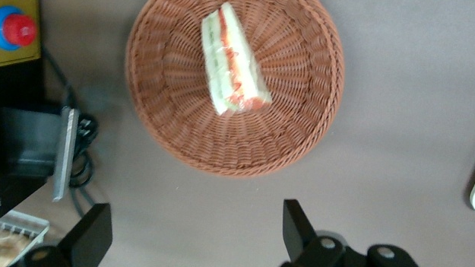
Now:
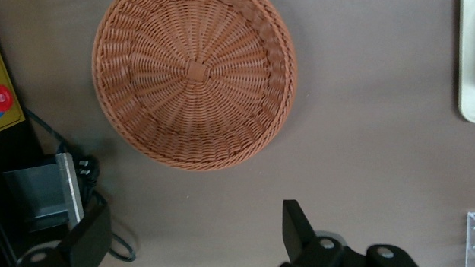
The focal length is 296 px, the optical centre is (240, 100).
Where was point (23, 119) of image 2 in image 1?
[38, 56]
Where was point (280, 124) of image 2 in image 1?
[299, 154]
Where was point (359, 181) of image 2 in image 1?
[348, 228]
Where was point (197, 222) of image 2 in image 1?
[177, 214]
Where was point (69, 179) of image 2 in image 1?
[68, 136]
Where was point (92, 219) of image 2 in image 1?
on the gripper
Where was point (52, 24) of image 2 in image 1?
out of view
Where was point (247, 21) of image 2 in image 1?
[303, 41]
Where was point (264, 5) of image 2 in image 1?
[330, 35]
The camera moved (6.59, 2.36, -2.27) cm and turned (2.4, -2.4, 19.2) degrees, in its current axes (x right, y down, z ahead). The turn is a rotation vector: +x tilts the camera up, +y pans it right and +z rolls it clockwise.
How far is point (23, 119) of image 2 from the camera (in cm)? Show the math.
Match in image 1: (38, 56)
Lens distortion: small
Corrected for the turn = (38, 56) rotated by (-2.4, 2.4, -19.2) degrees = (55, 134)
Parallax in x = 55 - 23 = 32 px
Pixels from centre = 55 - 240 = -185 px
Depth = (focal length · move right - pixels from centre · move ahead) / parallax = (296 · 6.59 - (-185) · (-2.27)) / 32 = (1950.64 - 419.95) / 32 = 1530.69 / 32 = 47.8 cm
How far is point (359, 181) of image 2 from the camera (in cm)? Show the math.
Match in image 1: (348, 228)
Lens distortion: small
Corrected for the turn = (348, 228) rotated by (-2.4, 2.4, -19.2) degrees = (404, 199)
Parallax in x = 404 - 359 = 45 px
Pixels from centre = 404 - 240 = 164 px
Depth = (focal length · move right - pixels from centre · move ahead) / parallax = (296 · 6.59 - 164 · (-2.27)) / 45 = (1950.64 - (-372.28)) / 45 = 2322.92 / 45 = 51.6 cm
